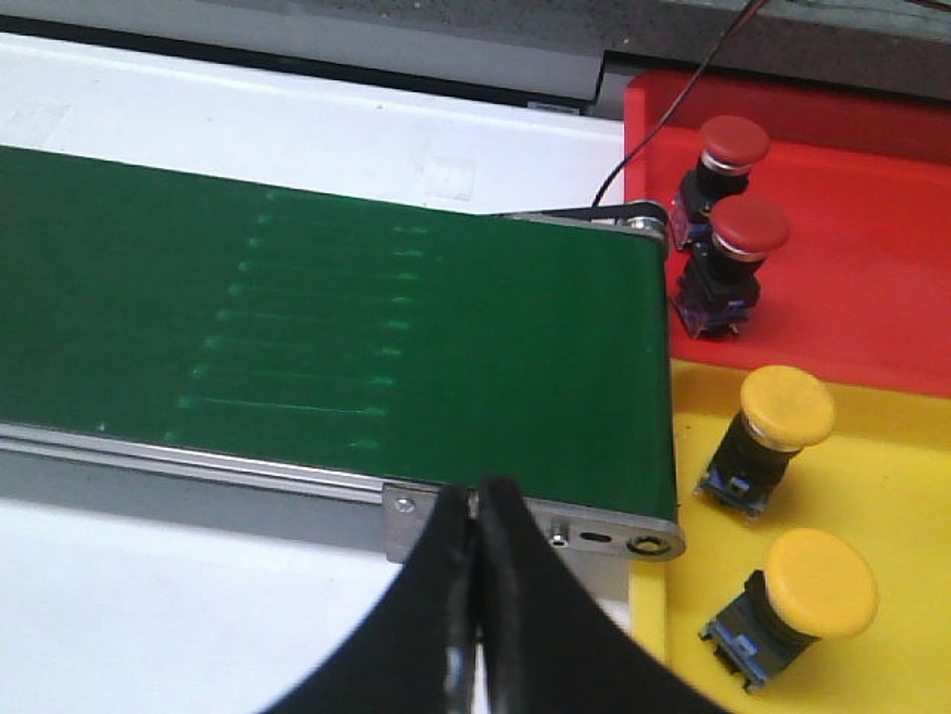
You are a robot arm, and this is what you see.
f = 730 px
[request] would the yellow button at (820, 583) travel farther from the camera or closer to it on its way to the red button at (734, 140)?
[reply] farther
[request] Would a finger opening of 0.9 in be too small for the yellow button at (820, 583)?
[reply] yes
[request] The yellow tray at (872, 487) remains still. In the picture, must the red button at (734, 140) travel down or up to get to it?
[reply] down
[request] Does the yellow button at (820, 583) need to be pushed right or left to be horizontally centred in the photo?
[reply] left
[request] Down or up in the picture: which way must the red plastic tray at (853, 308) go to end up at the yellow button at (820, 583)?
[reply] down
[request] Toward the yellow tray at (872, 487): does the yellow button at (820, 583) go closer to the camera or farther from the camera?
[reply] farther
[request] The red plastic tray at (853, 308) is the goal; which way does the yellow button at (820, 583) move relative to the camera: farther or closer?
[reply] farther
